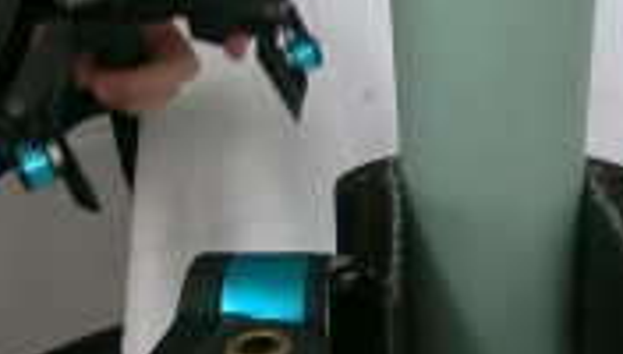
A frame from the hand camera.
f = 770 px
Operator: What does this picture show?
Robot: A close-up of a pale green cylindrical object between black gripper parts, with a hand holding a black device with blue fittings in the background.
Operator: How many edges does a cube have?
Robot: 12 edges
Operator: how far behind the point at (224, 238), depth-wise, is the point at (76, 256)?
Robot: Approx. 0.911m
Operator: Check whether the point at (93, 72) lies at a greater depth than the point at (37, 348).
Robot: No
Operator: What's the z-distance of the point at (490, 125) from the camera?
Robot: Approx. 0.078m
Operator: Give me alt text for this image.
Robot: Pale green cylinder in a black gripper, with a hand and black device behind.
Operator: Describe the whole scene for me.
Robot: A smooth, pale green column-like object stands between black gripper pieces on the right, with a shiny blue fitting at the lower middle. At the upper left, a hand is around a black mechanism with two more blue fittings. The background is mostly plain white and grey, and the image is a bit blurry.
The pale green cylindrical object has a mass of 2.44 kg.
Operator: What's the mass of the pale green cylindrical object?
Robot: 2.44 kg
